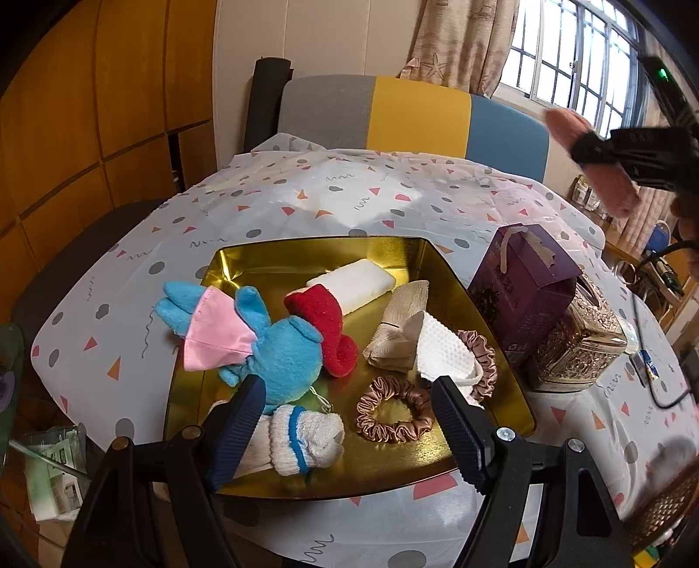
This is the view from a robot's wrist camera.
> How much distance separates the camera from the point at column 212, row 515?
From the viewpoint of this photo, the point at column 212, row 515 is 1.6 inches away.
> Is the point at column 524, row 445 less than 1 inch out from the lens? Reply YES or NO.
NO
> Estimate the distance between the camera and the point at column 409, row 522.
The camera is separated from the point at column 409, row 522 by 6.0 inches.
> How much distance lies between the point at column 212, row 515 and the point at column 368, row 226, point to point?
The segment joining the point at column 212, row 515 and the point at column 368, row 226 has a length of 18.1 inches.
> Checking: how far is the point at column 384, row 191 from the point at column 524, row 445?
The segment joining the point at column 384, row 191 and the point at column 524, row 445 has a length of 23.2 inches.
> Can you tell how much farther the camera is from the point at column 337, row 345 than from the point at column 280, row 399?
Compared with the point at column 280, row 399, the point at column 337, row 345 is farther from the lens by 1.4 inches.
